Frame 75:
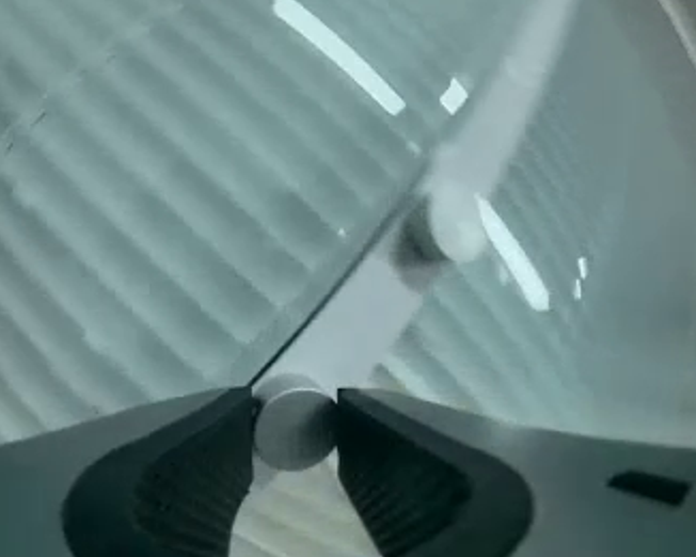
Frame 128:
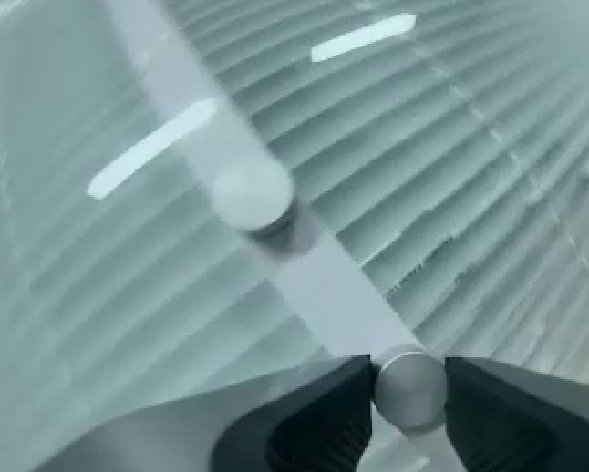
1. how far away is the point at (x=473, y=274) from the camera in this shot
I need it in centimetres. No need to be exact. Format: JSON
{"estimate_cm": 15}
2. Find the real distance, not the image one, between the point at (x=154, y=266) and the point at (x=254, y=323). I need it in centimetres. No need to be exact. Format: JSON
{"estimate_cm": 7}
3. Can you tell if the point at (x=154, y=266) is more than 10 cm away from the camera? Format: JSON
{"estimate": true}
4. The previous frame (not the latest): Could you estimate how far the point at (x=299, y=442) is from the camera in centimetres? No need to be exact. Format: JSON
{"estimate_cm": 10}
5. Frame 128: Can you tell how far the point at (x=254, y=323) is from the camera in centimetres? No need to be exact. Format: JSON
{"estimate_cm": 15}
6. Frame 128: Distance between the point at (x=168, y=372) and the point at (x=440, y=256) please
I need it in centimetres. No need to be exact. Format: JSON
{"estimate_cm": 17}
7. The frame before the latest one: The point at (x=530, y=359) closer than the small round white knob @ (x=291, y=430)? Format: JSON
{"estimate": false}
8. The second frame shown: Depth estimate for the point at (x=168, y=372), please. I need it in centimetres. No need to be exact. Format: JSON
{"estimate_cm": 15}
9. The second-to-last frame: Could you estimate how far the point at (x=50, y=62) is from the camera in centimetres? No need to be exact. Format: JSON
{"estimate_cm": 9}
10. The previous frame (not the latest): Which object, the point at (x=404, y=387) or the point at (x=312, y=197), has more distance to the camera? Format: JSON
{"estimate": "point at (x=404, y=387)"}
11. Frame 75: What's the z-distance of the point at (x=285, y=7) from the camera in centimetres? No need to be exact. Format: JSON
{"estimate_cm": 14}
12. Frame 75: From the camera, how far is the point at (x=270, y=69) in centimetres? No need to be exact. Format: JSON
{"estimate_cm": 14}
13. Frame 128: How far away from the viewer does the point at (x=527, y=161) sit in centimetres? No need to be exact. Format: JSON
{"estimate_cm": 16}
